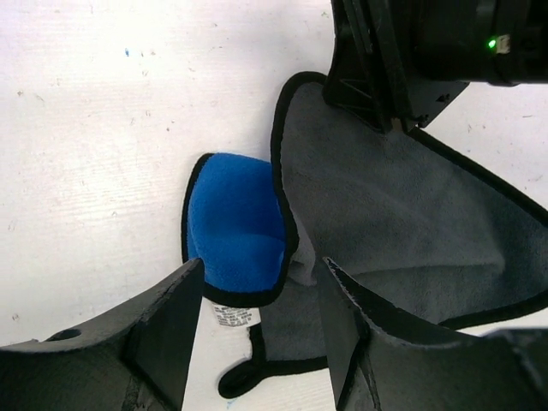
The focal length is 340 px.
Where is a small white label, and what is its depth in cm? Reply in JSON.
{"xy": [231, 317], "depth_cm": 24.9}
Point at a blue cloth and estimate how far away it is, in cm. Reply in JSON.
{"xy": [235, 223], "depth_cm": 22.7}
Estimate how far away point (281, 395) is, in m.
0.253
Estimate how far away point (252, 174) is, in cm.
23.8
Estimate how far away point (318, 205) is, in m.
0.264
